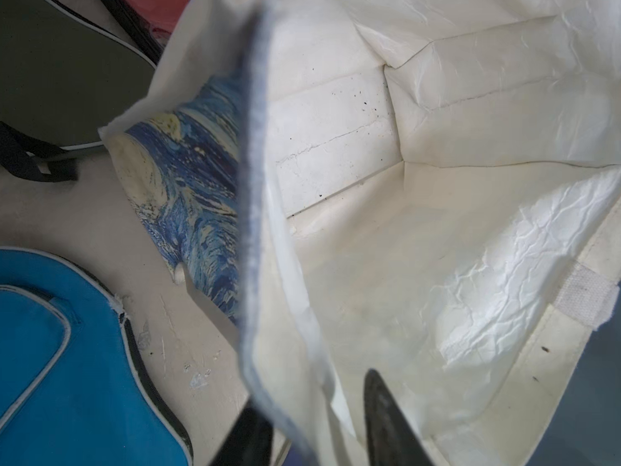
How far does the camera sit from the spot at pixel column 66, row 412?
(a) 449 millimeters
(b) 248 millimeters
b

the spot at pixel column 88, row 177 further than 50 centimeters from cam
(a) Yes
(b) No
b

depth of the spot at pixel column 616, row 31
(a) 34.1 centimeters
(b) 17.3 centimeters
b

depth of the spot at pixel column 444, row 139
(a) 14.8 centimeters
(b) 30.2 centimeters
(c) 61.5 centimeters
b

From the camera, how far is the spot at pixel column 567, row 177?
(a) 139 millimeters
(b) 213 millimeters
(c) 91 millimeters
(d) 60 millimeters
b

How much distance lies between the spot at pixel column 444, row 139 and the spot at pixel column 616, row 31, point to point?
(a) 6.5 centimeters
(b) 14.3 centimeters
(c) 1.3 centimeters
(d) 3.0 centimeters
b

